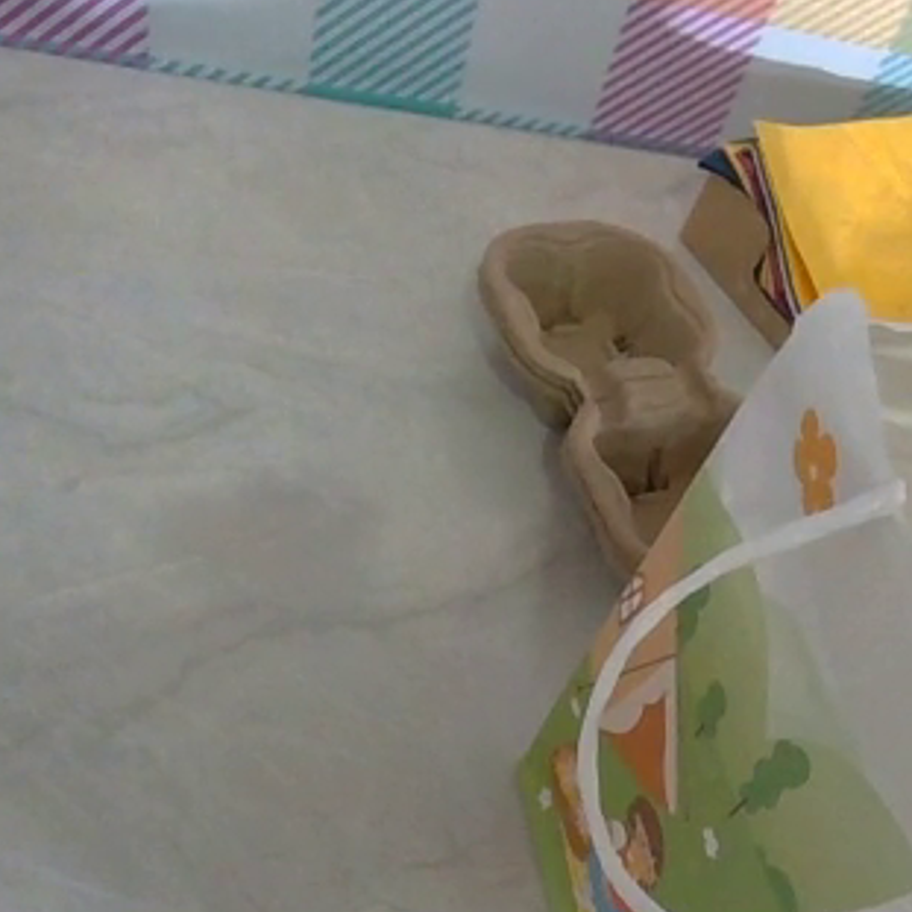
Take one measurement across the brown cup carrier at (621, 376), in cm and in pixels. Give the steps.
True size ≈ 9.3 cm
Opposite edges: (546, 413), (715, 330)
Size in pixels = sqrt((715 - 546)^2 + (413 - 330)^2) = 188 px
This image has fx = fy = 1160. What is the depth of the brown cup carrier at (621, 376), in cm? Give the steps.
Depth = focal length * true size / size in pixels = 1160 * 9.3 / 188 = 57.4 cm
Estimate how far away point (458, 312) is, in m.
0.59
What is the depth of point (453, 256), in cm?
61.3
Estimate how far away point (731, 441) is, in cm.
29.5
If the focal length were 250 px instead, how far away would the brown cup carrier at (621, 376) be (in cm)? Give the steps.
Depth = focal length * true size / size in pixels = 250 * 9.3 / 188 = 12.4 cm
